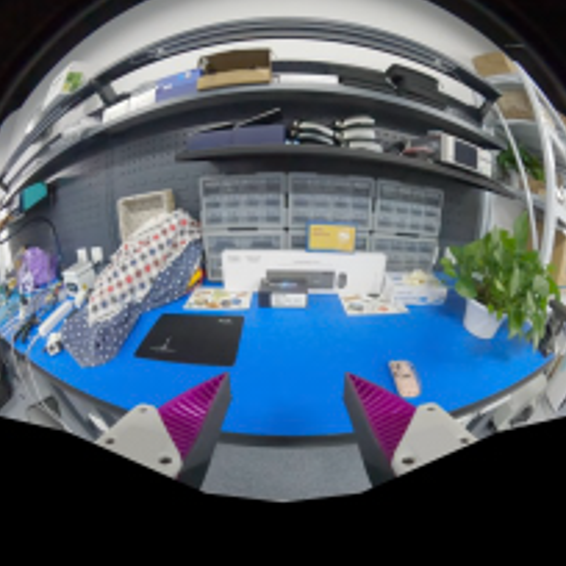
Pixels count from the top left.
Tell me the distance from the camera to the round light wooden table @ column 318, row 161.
I can't find the round light wooden table in this picture.
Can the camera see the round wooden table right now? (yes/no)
no
What's the distance to the patterned checkered bag from the camera position?
61.6 cm
depth of point column 387, row 273
80.0 cm
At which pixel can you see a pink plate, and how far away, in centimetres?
The camera can't see the pink plate from here.
So how far away from us is the blue table @ column 292, row 362 in this picture?
50.8 cm
